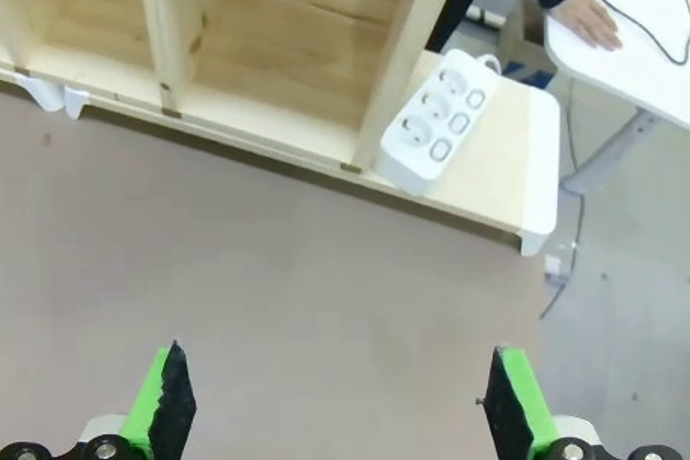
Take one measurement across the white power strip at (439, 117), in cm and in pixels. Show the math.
Real size ≈ 6.9 cm
Opposite edges: (412, 99), (465, 136)
Size in pixels = √((465 - 412)² + (136 - 99)²) = 65 px
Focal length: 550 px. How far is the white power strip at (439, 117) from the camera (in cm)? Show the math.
Distance = focal length × real size / size in pixels = 550 × 6.9 / 65 = 58.4 cm
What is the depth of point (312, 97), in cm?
55.8
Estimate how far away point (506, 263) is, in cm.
59.3
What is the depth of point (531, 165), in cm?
58.9
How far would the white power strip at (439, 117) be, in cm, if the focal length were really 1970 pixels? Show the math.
Distance = focal length × real size / size in pixels = 1970 × 6.9 / 65 = 209.1 cm
